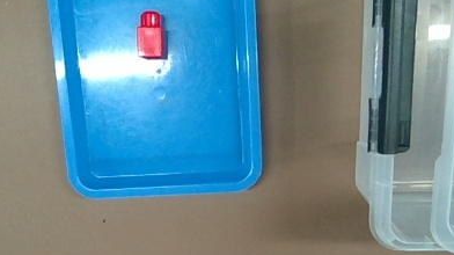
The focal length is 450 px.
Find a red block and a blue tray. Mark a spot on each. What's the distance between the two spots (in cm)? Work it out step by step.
Red block: pixel (151, 33), depth ≈ 56.3 cm
Blue tray: pixel (165, 130), depth ≈ 62.0 cm
Offset in the image plane ≈ 11.7 cm
Depth offset = 62.0 - 56.3 = 5.7 cm
Straight-line distance = √(offset in the image plane² + depth offset²) = √(11.7² + 5.7²) = 13.0 cm
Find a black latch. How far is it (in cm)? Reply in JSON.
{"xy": [395, 57], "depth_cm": 42.3}
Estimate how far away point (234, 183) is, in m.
0.602
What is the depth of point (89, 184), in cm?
62.0
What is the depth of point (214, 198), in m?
0.633
